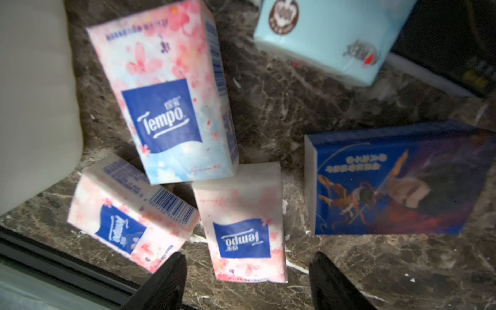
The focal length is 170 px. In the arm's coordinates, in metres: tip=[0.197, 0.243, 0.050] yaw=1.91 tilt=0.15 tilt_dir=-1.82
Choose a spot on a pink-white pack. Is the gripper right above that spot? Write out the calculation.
Pink-white pack: pixel (241, 222)
Where the gripper would land: (249, 238)
Error right in the picture: about -0.005 m
Error up in the picture: about 0.011 m
Picture right, in the arm's axes = (cos(yaw), sin(yaw)) = (cos(1.91), sin(1.91)) = (-0.333, 0.943)
Picture up, in the arm's axes = (-sin(yaw), cos(yaw)) = (-0.943, -0.333)
Move = error right * picture right + error up * picture up = -0.005 * (-0.333, 0.943) + 0.011 * (-0.943, -0.333) = (-0.009, -0.008) m
Goal = tip + move = (0.197, 0.243) + (-0.009, -0.008) = (0.188, 0.235) m
Distance to move = sqrt((-0.009)^2 + (-0.008)^2) = 0.012 m
Lined up (within 0.02 m)? 0.012 < 0.02, so yes
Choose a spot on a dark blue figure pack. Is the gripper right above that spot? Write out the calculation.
Dark blue figure pack: pixel (397, 182)
Where the gripper would land: (249, 238)
Error right in the picture: about 0.071 m
Error up in the picture: about 0.043 m
Picture right, in the arm's axes = (cos(yaw), sin(yaw)) = (cos(1.91), sin(1.91)) = (-0.333, 0.943)
Picture up, in the arm's axes = (-sin(yaw), cos(yaw)) = (-0.943, -0.333)
Move = error right * picture right + error up * picture up = 0.071 * (-0.333, 0.943) + 0.043 * (-0.943, -0.333) = (-0.064, 0.053) m
Goal = tip + move = (0.197, 0.243) + (-0.064, 0.053) = (0.133, 0.296) m
Distance to move = sqrt((-0.064)^2 + 0.053^2) = 0.083 m
Lined up (within 0.02 m)? 0.083 >= 0.02, so no
